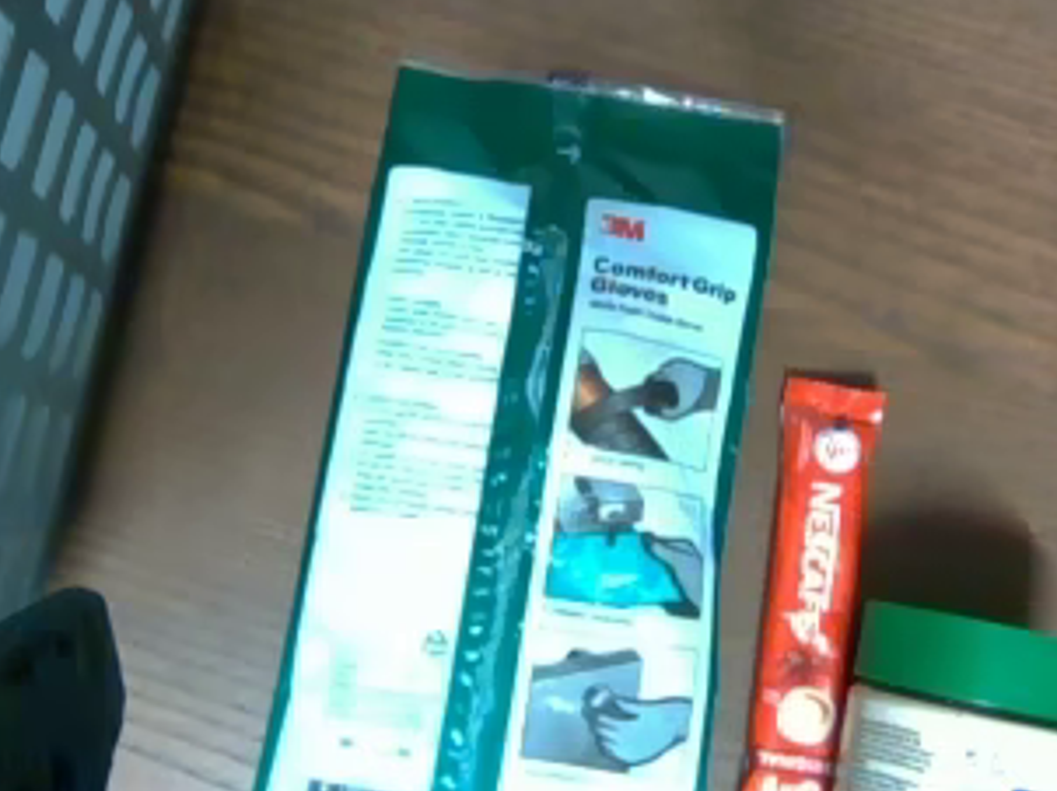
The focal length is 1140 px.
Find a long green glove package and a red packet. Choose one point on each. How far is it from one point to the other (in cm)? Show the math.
Long green glove package: pixel (491, 712), depth ≈ 34.3 cm
Red packet: pixel (834, 414), depth ≈ 38.2 cm
Offset in the image plane ≈ 14.0 cm
Depth offset = 38.2 - 34.3 = 3.9 cm
Total distance = sqrt(offset in the image plane^2 + depth offset^2) = sqrt(14.0^2 + 3.9^2) = 14.5 cm
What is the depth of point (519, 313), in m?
0.38
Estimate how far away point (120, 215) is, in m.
0.34
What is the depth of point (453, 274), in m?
0.38
